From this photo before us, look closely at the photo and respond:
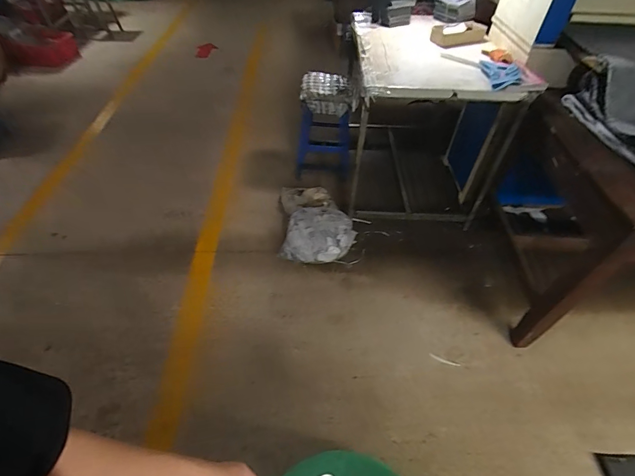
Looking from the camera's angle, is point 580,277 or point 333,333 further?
point 333,333

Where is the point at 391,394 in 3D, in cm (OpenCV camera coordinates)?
(30.2, 64.1, 141.1)

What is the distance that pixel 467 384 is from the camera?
57.34 inches

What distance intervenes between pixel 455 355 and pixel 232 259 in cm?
121.6

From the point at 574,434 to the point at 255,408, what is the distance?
49.83 inches

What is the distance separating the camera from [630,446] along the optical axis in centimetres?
132.8

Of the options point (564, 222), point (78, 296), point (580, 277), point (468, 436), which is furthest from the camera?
point (564, 222)

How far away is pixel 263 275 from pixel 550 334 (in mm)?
1375

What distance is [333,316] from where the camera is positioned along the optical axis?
5.410 feet

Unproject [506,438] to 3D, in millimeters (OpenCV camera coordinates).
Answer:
(734, 779, 1337)

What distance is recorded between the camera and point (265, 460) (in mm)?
1243

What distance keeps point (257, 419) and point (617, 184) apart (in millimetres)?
1547

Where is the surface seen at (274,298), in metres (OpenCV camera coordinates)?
(-0.212, 0.301, 1.711)

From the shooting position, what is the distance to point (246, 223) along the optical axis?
83.57 inches

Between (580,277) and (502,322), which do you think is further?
(502,322)

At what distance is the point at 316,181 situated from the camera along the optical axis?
7.901 feet

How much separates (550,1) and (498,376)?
159.2 cm

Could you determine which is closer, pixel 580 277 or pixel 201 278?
pixel 580 277

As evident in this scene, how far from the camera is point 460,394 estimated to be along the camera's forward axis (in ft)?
4.672

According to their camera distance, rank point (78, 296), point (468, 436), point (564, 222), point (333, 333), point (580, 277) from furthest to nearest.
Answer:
point (564, 222)
point (78, 296)
point (333, 333)
point (468, 436)
point (580, 277)

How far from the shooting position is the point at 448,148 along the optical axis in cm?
250.2

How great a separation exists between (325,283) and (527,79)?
126.0cm

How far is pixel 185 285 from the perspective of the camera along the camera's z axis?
1816 millimetres
